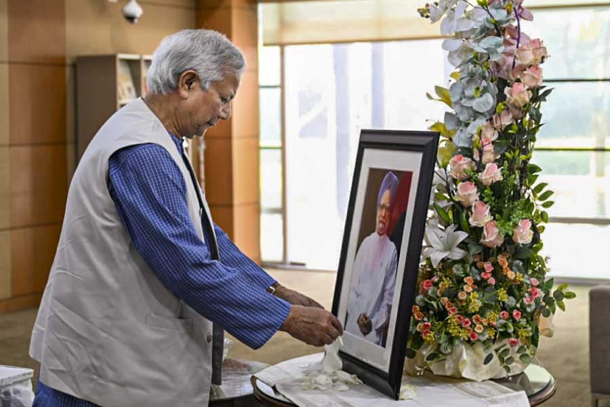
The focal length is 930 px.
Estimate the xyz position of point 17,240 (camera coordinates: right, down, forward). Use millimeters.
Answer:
(-2474, 318, 8008)

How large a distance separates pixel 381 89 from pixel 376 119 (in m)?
0.31

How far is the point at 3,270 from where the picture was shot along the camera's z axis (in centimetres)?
788

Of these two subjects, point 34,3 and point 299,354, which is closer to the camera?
point 299,354

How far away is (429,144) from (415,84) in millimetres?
7616

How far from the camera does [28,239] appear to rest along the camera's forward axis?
26.6ft

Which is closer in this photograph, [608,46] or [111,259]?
[111,259]

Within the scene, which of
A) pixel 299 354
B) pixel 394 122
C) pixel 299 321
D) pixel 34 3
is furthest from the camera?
pixel 394 122

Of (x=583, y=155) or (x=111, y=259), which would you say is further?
(x=583, y=155)

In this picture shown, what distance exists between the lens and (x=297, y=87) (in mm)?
10195

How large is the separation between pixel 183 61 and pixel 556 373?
4.31m

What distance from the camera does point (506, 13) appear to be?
235cm

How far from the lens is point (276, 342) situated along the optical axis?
6.82 m

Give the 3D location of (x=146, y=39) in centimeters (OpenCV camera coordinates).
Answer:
(-160, -166, 938)

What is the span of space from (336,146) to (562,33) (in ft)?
8.43

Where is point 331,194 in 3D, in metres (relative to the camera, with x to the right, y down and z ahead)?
(0.28, -0.10, 10.08)

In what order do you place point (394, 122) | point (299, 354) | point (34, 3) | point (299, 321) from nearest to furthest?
point (299, 321)
point (299, 354)
point (34, 3)
point (394, 122)

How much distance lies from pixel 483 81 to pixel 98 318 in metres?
1.12

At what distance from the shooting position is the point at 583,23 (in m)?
8.96

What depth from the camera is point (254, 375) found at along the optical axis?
2479 mm

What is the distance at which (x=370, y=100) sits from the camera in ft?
32.0

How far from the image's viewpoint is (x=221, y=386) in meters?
3.04

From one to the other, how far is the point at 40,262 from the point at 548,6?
5363mm
